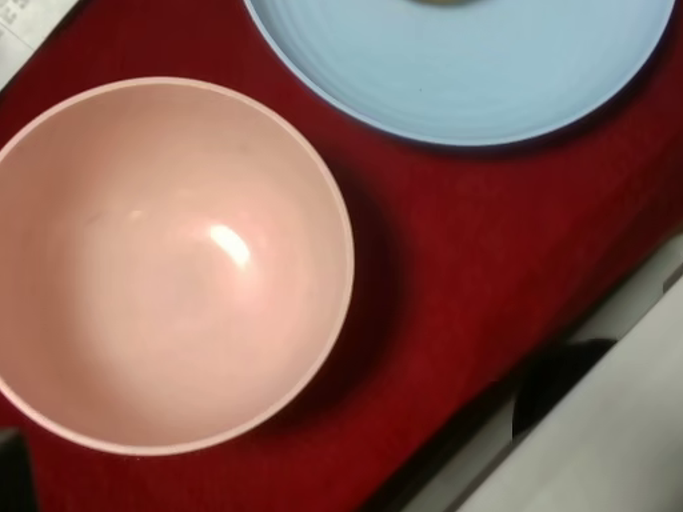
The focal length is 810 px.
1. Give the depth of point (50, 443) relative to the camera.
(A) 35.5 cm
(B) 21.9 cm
(A) 35.5 cm
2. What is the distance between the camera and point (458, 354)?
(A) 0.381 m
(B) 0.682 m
(A) 0.381 m
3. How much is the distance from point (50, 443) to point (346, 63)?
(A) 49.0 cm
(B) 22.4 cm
(B) 22.4 cm
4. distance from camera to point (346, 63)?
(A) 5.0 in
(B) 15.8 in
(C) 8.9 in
(B) 15.8 in
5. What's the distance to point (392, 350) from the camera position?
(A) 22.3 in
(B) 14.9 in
(B) 14.9 in
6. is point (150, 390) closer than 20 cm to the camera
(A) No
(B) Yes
(A) No
